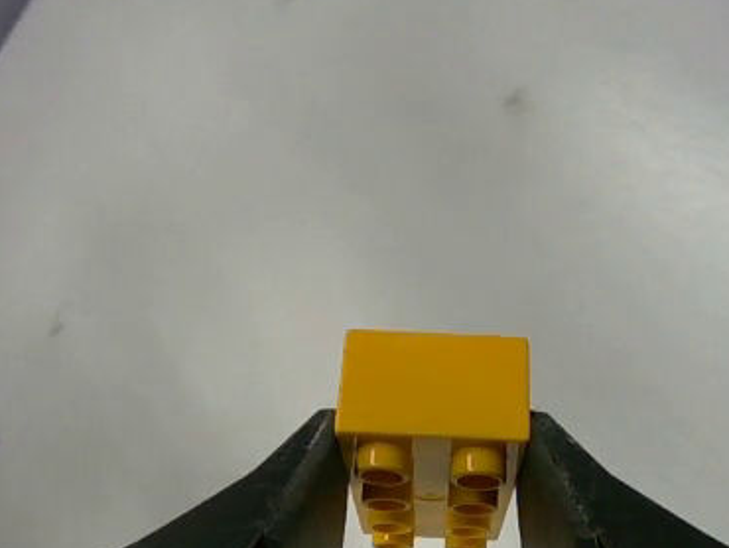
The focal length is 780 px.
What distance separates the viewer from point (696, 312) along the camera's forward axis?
0.305 m

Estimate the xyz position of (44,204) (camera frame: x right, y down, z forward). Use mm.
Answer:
(-238, -51, 605)

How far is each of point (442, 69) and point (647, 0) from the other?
0.358ft

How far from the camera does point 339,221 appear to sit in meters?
0.429

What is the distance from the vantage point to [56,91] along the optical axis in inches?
25.18

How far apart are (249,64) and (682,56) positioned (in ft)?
0.906

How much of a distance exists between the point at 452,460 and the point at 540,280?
233 mm

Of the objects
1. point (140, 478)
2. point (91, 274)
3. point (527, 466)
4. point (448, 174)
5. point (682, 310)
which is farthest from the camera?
point (91, 274)

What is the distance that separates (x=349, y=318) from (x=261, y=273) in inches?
2.89

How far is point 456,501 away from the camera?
0.456ft

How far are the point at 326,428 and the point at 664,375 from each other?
217 mm

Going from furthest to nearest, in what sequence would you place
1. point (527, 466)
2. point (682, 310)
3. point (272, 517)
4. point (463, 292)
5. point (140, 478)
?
1. point (140, 478)
2. point (463, 292)
3. point (682, 310)
4. point (527, 466)
5. point (272, 517)

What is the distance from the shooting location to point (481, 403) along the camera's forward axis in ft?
0.408

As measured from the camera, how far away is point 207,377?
0.456 metres

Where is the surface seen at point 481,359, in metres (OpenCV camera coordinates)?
(0.020, 0.014, 0.128)

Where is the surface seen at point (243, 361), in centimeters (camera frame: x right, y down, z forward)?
(-6.8, 5.0, 44.3)

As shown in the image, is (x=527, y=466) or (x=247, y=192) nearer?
(x=527, y=466)

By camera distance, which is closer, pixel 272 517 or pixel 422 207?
pixel 272 517

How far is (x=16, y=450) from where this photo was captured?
0.544 m

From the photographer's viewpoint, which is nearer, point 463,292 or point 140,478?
point 463,292

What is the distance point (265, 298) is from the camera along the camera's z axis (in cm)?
44.6

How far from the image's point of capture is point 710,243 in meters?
0.309

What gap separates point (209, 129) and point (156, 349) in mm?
146
